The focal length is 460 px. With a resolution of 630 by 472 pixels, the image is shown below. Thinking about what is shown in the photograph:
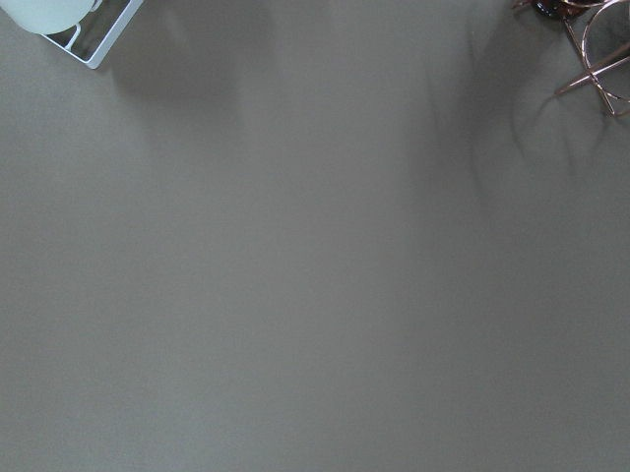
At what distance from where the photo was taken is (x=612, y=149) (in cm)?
42.4

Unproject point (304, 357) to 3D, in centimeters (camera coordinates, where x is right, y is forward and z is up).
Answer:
(-1.0, 41.9, -10.9)

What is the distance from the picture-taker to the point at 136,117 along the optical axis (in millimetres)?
425

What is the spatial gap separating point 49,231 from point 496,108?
0.429m

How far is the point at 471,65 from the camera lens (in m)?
0.426

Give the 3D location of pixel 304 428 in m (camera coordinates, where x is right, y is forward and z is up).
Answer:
(-0.010, 0.417, -0.173)

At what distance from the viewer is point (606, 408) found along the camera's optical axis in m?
0.417

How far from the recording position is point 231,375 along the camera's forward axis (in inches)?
16.48

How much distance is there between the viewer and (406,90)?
1.396 feet

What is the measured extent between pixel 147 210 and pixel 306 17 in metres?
0.233

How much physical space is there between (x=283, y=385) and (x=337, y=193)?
18.4 cm

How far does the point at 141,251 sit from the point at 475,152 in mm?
322

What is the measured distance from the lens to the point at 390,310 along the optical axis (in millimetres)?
420

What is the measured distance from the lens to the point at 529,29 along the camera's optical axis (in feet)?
1.399

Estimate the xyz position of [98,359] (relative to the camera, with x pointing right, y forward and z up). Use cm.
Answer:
(-19.8, 41.9, -11.1)

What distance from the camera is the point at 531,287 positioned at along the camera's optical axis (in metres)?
0.421

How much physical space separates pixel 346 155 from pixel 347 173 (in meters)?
0.017

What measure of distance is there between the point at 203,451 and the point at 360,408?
5.85 inches
